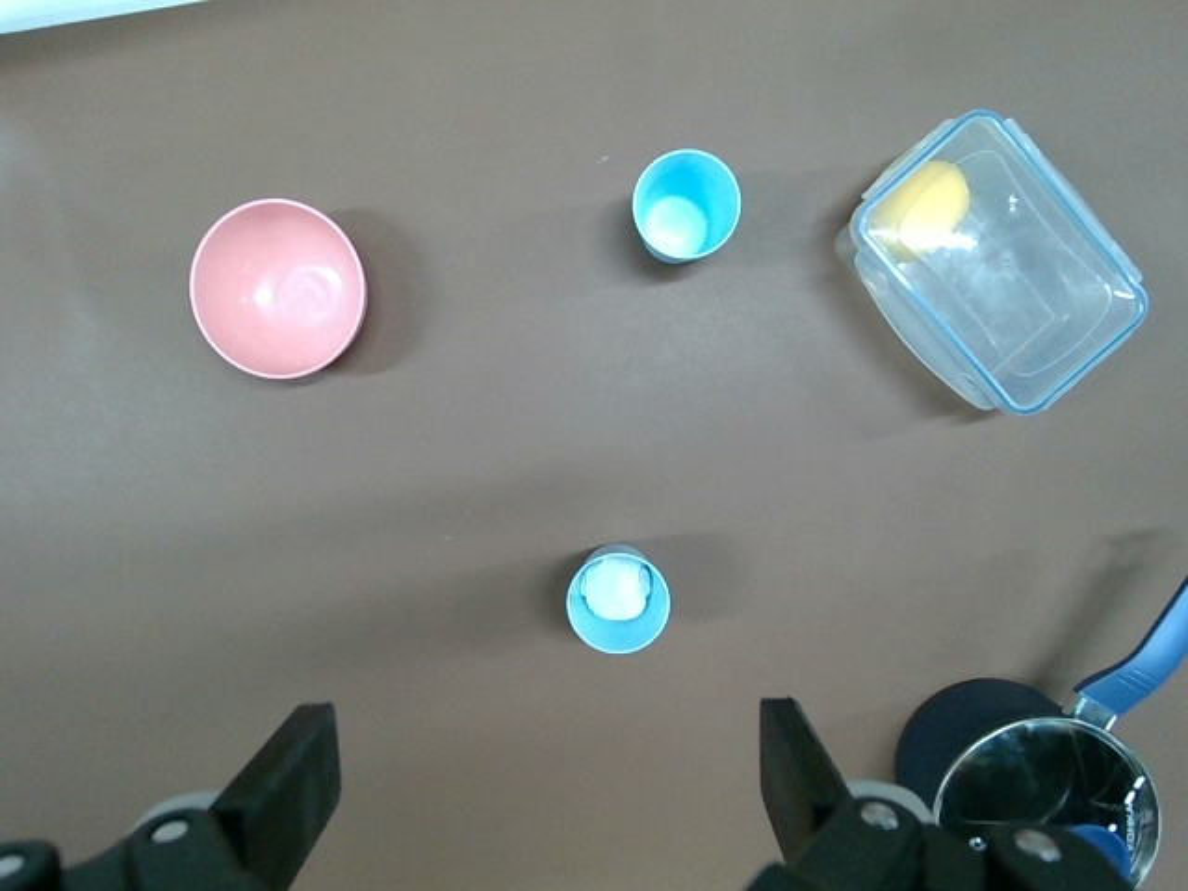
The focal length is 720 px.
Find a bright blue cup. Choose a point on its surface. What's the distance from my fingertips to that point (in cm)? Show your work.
Where the fingertips would meet: pixel (551, 709), depth ≈ 16.4 cm
Bright blue cup: pixel (687, 203), depth ≈ 57.3 cm
Ahead = object depth - fingertip depth = 57.3 - 16.4 = 40.9 cm
Right of the fingertips ≈ 8.2 cm
Down from the fingertips ≈ -25.6 cm
Distance = √(ahead² + right² + down²) = √(40.9² + 8.2² + (-25.6)²) = 48.9 cm
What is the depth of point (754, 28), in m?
0.569
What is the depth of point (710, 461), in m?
0.601
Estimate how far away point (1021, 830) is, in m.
0.099
